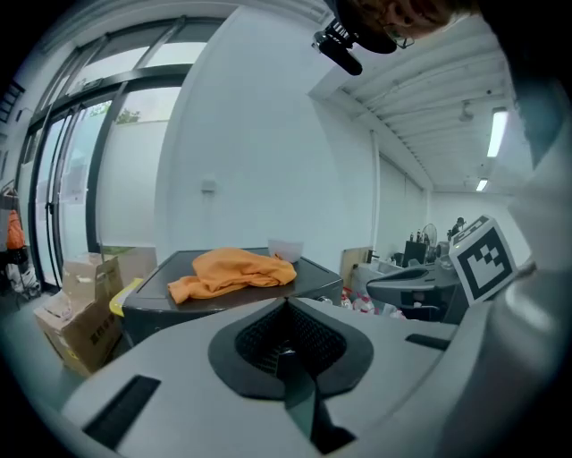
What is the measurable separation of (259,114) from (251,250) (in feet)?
3.55

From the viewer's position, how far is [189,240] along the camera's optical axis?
83.2cm

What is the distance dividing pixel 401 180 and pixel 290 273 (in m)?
3.27

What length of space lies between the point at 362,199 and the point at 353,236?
18.75 inches

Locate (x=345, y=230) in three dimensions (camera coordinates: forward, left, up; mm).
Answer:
(1429, -665, -1)

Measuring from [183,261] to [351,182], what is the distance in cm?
161.6

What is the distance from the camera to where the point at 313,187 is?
117.8cm

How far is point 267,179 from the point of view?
100.4cm

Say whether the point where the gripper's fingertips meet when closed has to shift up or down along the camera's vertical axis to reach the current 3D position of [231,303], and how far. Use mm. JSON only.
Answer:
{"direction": "down", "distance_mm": 103}

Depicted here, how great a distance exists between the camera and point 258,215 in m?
1.01

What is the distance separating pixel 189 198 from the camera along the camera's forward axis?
2.629ft

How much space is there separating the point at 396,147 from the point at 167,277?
3.19m

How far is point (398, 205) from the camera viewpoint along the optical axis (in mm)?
2194

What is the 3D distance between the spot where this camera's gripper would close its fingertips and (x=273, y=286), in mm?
255

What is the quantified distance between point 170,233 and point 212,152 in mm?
644

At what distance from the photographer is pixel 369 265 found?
4.980 ft

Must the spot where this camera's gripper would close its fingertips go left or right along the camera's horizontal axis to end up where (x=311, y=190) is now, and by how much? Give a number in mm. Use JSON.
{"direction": "right", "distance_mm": 225}

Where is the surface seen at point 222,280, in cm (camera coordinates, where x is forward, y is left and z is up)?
(28.6, 14.4, -11.6)

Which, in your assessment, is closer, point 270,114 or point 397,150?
point 270,114

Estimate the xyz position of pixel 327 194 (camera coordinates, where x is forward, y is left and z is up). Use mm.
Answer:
(1259, -408, 348)

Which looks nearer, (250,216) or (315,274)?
(315,274)

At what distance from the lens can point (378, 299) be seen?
0.15 metres

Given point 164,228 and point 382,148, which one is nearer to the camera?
point 164,228

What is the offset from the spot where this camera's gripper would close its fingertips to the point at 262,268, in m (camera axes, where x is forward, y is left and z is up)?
(0.231, 0.068, -0.047)

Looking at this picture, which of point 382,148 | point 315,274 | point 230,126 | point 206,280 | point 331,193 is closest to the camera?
point 206,280

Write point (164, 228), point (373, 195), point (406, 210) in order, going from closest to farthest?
point (164, 228) < point (373, 195) < point (406, 210)

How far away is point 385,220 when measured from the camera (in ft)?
6.54
